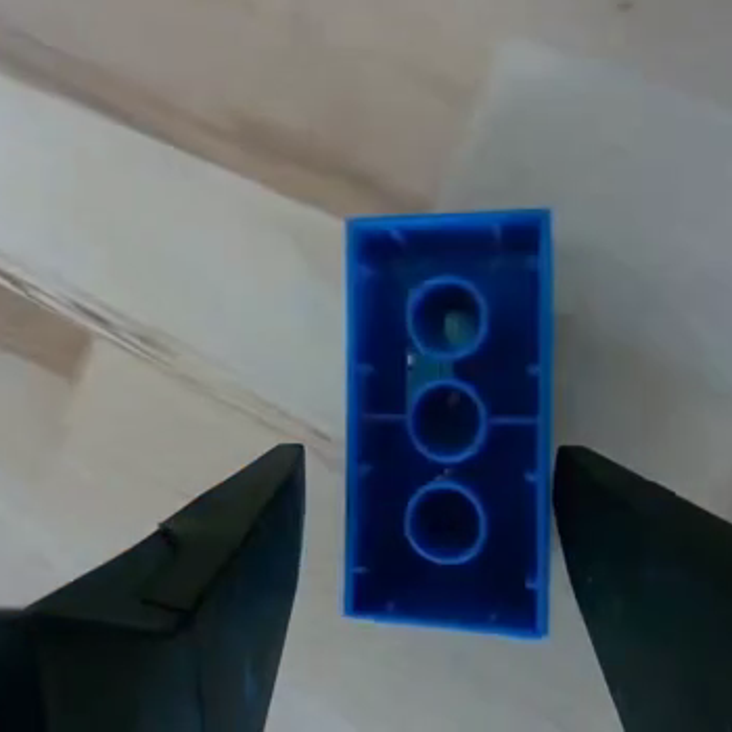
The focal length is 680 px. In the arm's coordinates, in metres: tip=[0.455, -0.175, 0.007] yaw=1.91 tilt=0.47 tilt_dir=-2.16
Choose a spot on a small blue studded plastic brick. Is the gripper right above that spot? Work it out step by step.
Small blue studded plastic brick: at (450, 444)
Spot straight below the gripper: (441, 480)
Offset right in the image ≈ 0.003 m
Offset up in the image ≈ 0.006 m
Image right, in the arm's axes = (cos(yaw), sin(yaw)) = (cos(1.91), sin(1.91)) = (-0.333, 0.943)
Image up, in the arm's axes = (-sin(yaw), cos(yaw)) = (-0.943, -0.333)
Move = offset right × image right + offset up × image up = 0.003 × (-0.333, 0.943) + 0.006 × (-0.943, -0.333) = (-0.007, 0.001) m
Target = tip + move = (0.455, -0.175) + (-0.007, 0.001) = (0.448, -0.174) m
Distance to move = √((-0.007)² + 0.001²) = 0.007 m
Lined up (within 0.02 m)? 0.007 < 0.02, so yes
